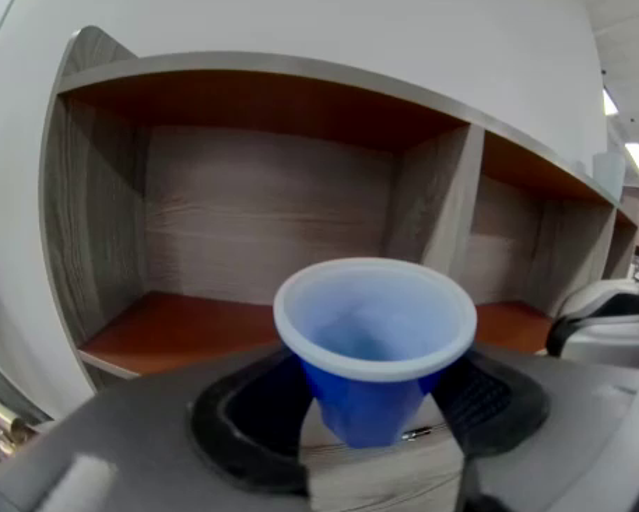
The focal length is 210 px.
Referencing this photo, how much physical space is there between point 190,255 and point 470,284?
0.39m

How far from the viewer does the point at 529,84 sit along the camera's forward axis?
0.583 feet

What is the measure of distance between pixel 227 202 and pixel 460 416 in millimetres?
260

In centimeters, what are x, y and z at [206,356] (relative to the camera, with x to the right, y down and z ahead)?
(-10.2, 8.8, 17.5)

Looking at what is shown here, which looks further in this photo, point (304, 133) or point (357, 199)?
point (357, 199)

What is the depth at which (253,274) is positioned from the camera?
25.4 cm

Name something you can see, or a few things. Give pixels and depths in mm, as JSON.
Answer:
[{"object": "grey wooden shelf", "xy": [264, 217], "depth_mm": 236}, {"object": "cup", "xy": [372, 339], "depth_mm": 99}]

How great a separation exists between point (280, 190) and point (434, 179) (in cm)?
15.9

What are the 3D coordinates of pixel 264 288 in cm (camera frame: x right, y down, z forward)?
(-6.7, 4.0, 26.0)

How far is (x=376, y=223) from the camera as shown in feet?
0.80

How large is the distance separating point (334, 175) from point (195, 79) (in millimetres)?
161

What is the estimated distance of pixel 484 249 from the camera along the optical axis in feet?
0.84

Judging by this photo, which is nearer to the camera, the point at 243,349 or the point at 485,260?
the point at 243,349

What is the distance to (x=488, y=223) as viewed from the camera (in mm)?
245

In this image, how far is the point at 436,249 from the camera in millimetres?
132

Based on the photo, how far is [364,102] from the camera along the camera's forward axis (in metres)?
0.11

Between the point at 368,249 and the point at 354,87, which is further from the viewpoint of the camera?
the point at 368,249

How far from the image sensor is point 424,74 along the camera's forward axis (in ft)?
0.62
